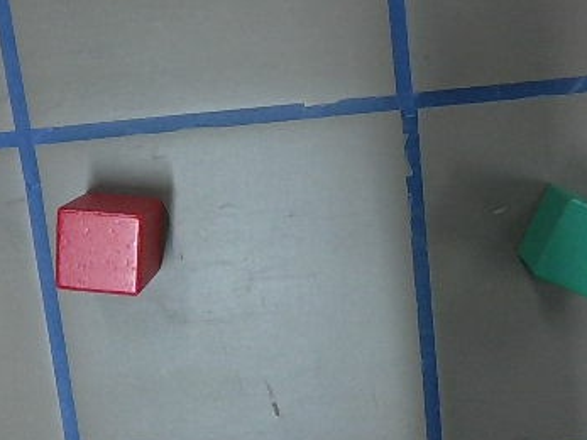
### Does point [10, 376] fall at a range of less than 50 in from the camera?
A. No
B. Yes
B. Yes

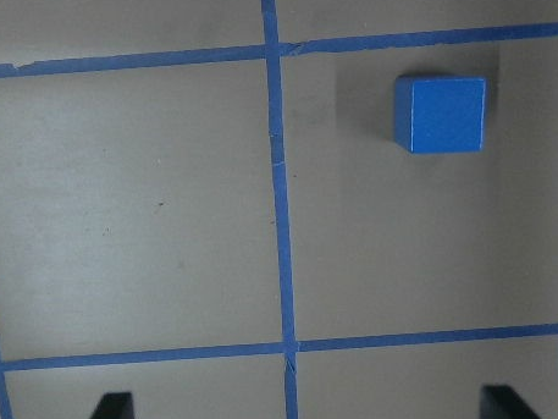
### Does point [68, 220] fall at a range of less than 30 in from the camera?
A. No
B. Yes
B. Yes

